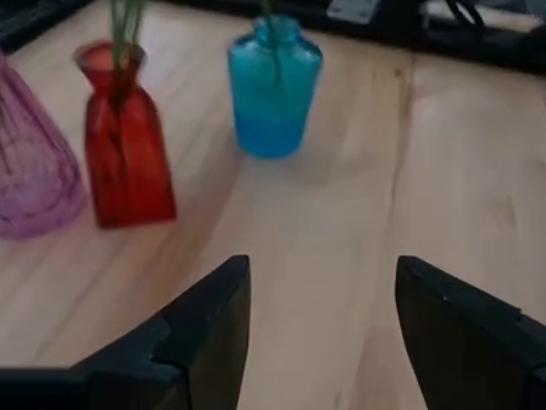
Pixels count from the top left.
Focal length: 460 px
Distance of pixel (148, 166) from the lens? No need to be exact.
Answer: 0.28 m.
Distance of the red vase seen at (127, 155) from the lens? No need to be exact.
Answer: 0.27 m.
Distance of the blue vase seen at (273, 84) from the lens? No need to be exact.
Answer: 0.32 m.
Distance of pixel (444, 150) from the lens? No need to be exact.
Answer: 0.38 m.
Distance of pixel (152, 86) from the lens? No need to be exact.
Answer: 0.42 m.
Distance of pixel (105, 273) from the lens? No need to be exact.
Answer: 0.28 m.
